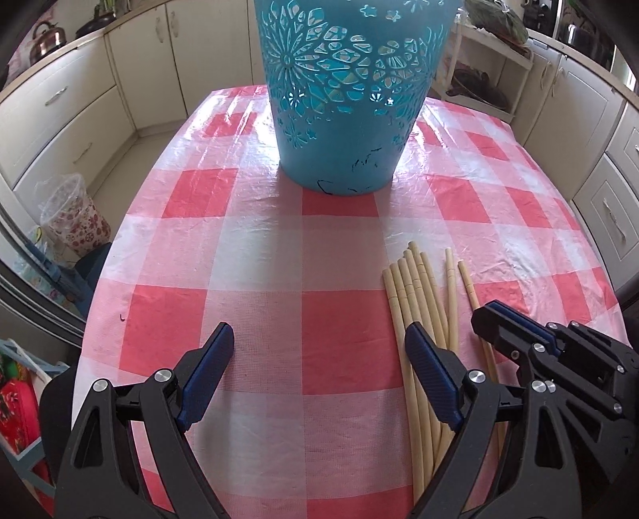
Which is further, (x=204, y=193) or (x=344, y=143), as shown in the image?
(x=204, y=193)

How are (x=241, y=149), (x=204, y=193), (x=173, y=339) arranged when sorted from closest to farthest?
(x=173, y=339) → (x=204, y=193) → (x=241, y=149)

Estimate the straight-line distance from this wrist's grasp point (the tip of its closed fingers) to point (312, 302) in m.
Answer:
0.01

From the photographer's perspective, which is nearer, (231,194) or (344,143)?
(344,143)

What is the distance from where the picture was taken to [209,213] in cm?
16.5

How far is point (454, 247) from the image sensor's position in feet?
0.53

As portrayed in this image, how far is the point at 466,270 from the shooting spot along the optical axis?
14.9cm

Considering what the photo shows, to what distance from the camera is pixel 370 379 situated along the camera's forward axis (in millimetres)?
112

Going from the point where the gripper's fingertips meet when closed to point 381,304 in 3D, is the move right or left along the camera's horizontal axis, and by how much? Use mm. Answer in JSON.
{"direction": "right", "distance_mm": 37}

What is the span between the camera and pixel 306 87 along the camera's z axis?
0.11 meters

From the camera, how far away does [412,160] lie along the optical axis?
21.4 cm

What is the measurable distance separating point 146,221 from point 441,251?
22.2cm

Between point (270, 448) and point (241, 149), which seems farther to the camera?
point (241, 149)

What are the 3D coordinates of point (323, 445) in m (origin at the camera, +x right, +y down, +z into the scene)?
(0.003, 0.088, 0.093)

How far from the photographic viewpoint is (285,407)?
0.337ft

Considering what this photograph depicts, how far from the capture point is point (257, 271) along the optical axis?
14.3 cm

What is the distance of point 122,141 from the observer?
2.964 feet

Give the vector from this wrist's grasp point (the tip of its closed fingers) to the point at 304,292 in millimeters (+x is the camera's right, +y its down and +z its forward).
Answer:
(-7, -17, 7)

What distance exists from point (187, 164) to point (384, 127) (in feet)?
0.57

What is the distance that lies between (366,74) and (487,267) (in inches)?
6.02

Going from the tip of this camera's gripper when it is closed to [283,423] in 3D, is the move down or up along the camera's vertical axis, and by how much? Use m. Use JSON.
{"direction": "down", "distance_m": 0.044}

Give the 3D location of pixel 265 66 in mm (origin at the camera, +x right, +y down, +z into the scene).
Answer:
(-33, -122, 117)

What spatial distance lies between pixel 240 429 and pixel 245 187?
6.52 inches

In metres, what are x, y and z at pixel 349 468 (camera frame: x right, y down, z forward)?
(0.015, 0.101, 0.085)

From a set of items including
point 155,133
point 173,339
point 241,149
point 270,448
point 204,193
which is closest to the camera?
point 270,448

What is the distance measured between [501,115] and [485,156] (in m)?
0.81

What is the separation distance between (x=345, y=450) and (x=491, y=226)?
20.1cm
